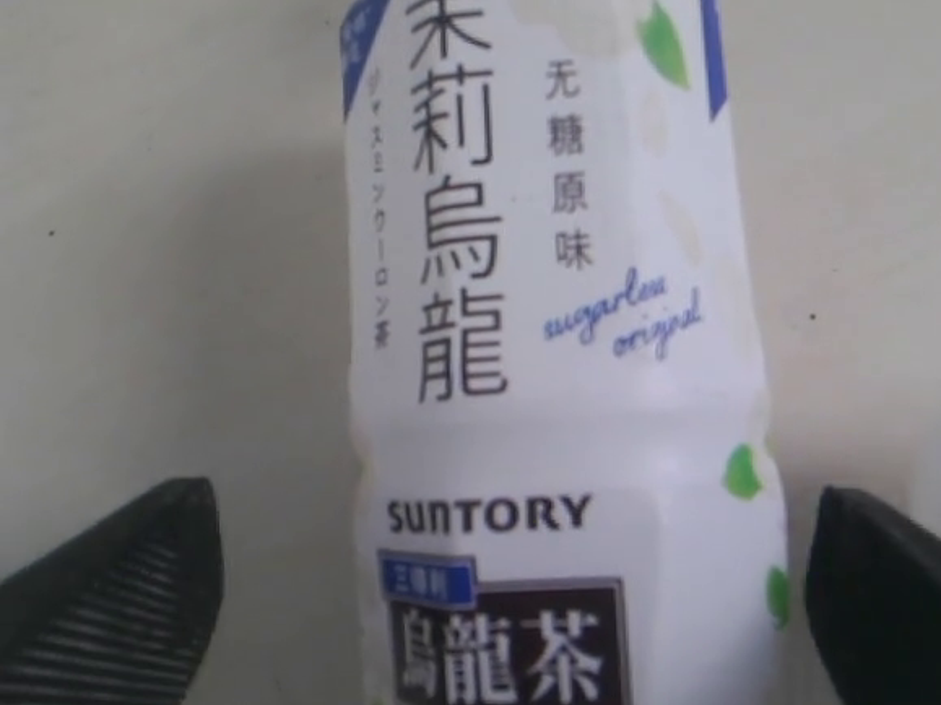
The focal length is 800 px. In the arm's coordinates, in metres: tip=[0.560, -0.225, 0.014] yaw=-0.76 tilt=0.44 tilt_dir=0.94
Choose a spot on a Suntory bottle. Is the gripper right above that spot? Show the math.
Suntory bottle: at (553, 380)
Going straight down, the gripper lands at: (527, 540)
Error right in the picture ~ 0.004 m
Error up in the picture ~ 0.023 m
Picture right, in the arm's axes = (cos(yaw), sin(yaw)) = (cos(-0.76), sin(-0.76)) = (0.725, -0.689)
Picture up, in the arm's axes = (-sin(yaw), cos(yaw)) = (0.689, 0.725)
Move = error right * picture right + error up * picture up = 0.004 * (0.725, -0.689) + 0.023 * (0.689, 0.725) = (0.019, 0.014) m
Goal = tip + move = (0.560, -0.225) + (0.019, 0.014) = (0.579, -0.211) m
Distance to move = sqrt(0.019**2 + 0.014**2) = 0.024 m
Lined up (within 0.02 m)? 0.024 >= 0.02, so no
